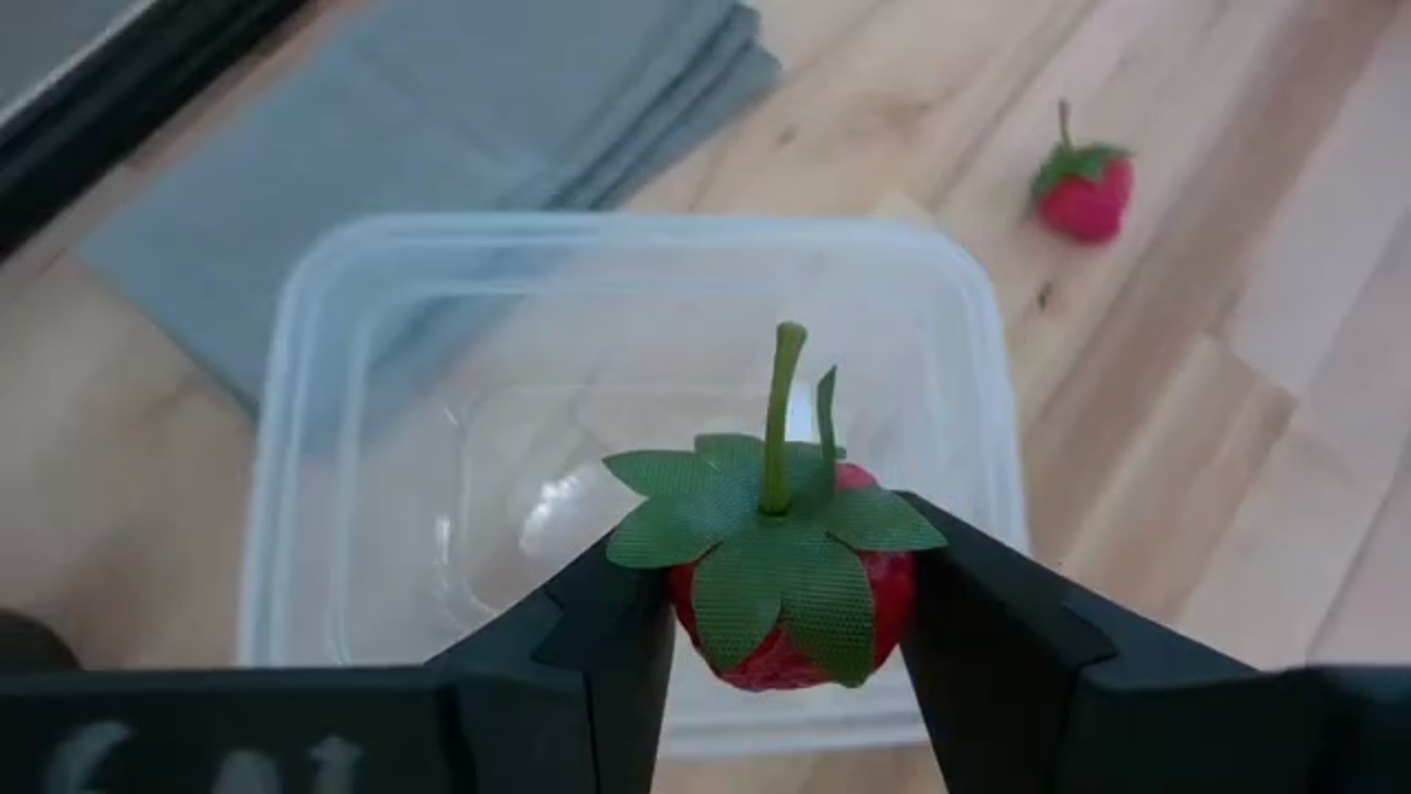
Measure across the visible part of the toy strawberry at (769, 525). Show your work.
True size ≈ 3.7 cm
Edge pixels: (701, 436), (879, 667)
Apparent size = √((879 - 701)² + (667 - 436)²) = 292 px
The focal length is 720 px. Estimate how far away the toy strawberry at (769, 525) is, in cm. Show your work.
Depth = focal length · true size / apparent size = 720 · 3.7 / 292 = 9.1 cm
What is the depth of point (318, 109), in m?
0.26
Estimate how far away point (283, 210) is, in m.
0.24
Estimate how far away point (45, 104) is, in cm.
24.2
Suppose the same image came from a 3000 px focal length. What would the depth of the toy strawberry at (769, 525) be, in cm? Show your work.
Depth = focal length · true size / apparent size = 3000 · 3.7 / 292 = 38.0 cm
